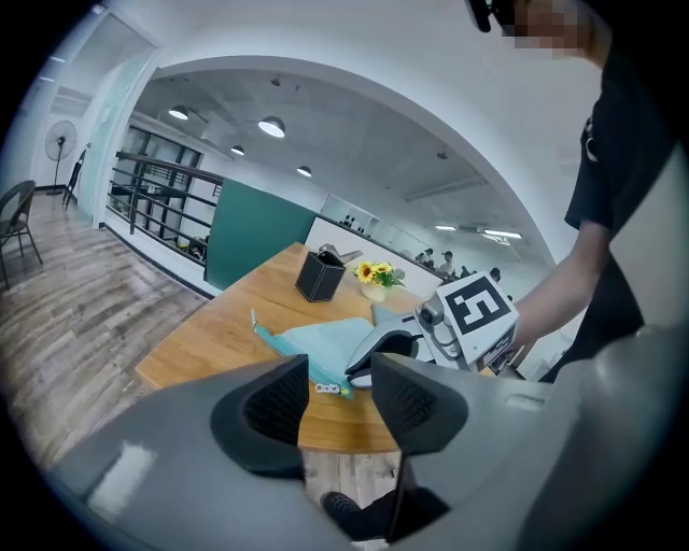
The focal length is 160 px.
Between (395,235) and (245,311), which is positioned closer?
(245,311)

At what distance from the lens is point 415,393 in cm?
6.0

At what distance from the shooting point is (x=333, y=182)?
16.221 feet

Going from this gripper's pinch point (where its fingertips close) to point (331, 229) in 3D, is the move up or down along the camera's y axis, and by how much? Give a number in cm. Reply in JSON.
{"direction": "up", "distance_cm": 34.7}

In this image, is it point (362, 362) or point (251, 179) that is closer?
point (362, 362)

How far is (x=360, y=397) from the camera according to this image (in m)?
0.227

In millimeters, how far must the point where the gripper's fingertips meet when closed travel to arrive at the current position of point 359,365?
88

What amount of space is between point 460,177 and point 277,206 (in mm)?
3783

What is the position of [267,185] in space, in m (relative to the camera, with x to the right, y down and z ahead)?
(-2.733, -3.153, 5.020)

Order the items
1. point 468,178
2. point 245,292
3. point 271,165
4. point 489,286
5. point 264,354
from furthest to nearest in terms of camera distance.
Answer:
point 271,165 > point 468,178 > point 245,292 > point 264,354 > point 489,286

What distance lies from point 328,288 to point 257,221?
868 mm

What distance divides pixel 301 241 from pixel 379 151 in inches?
146.08

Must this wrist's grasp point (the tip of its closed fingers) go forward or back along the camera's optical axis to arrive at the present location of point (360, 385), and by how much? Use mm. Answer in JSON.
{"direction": "forward", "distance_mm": 48}

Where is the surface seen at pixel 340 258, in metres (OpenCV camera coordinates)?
(-0.012, -0.045, 0.463)

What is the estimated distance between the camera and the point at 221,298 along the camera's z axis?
285 millimetres

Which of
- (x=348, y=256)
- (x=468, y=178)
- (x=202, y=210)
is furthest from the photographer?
(x=202, y=210)

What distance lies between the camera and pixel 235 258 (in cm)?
107.5

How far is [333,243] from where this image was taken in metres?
1.065

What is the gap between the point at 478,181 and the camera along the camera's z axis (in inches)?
98.23

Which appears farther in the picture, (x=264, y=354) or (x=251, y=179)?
(x=251, y=179)

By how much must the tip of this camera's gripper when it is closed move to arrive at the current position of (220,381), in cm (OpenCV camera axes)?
(-6.2, -0.7, -5.8)

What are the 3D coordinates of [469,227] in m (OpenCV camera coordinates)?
(3.976, -1.493, 4.314)

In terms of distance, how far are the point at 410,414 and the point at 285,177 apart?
635.9cm

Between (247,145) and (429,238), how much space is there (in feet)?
24.960

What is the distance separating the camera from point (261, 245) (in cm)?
105.7

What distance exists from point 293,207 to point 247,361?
39.21 inches

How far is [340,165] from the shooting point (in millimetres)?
4726
